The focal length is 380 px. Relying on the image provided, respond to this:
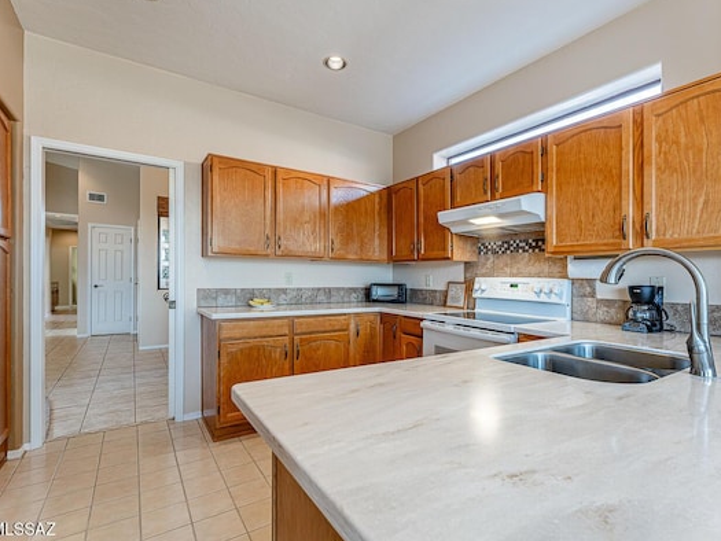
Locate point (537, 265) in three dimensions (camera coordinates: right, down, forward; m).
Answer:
(1.29, -0.04, 2.71)

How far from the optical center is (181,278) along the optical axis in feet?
10.0

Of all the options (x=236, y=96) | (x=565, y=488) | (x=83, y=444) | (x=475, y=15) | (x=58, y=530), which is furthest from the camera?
(x=236, y=96)

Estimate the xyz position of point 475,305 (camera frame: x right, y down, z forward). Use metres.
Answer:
(0.97, 0.29, 3.14)

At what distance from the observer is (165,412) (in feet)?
10.5

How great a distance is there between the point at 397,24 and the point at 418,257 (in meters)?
1.81

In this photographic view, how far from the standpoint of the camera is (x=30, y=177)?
8.47ft

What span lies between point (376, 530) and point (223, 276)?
3.07m

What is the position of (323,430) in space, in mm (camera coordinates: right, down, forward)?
(-66, 294, 707)

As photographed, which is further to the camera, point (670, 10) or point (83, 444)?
point (83, 444)

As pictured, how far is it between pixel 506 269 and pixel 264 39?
2413 mm

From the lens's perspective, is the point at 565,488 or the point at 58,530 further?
the point at 58,530

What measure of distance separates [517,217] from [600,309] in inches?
30.1

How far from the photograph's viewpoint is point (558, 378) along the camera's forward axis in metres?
1.03

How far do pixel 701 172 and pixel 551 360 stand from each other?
3.76ft

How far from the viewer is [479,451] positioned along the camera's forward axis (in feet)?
2.02

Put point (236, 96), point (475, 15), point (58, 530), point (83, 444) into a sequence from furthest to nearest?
point (236, 96) → point (83, 444) → point (475, 15) → point (58, 530)

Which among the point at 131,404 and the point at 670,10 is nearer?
the point at 670,10

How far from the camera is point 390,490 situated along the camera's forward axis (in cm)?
50

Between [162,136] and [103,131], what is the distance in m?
0.38

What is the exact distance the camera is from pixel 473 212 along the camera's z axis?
104 inches

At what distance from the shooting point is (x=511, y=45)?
2511mm

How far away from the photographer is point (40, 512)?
6.25 feet
